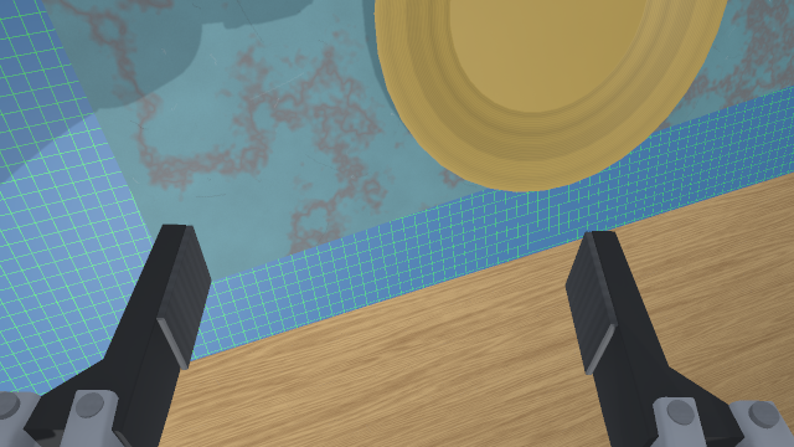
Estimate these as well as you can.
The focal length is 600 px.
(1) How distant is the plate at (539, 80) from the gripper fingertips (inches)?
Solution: Roughly 12 inches.
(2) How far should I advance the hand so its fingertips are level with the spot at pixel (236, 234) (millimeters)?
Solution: Roughly 172 millimeters.
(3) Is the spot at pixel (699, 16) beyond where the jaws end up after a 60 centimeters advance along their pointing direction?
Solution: No.
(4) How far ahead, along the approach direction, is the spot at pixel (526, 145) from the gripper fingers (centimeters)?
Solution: Roughly 24 centimeters.
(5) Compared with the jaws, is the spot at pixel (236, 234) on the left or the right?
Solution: Left.
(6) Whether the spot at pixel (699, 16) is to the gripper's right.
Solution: Yes.
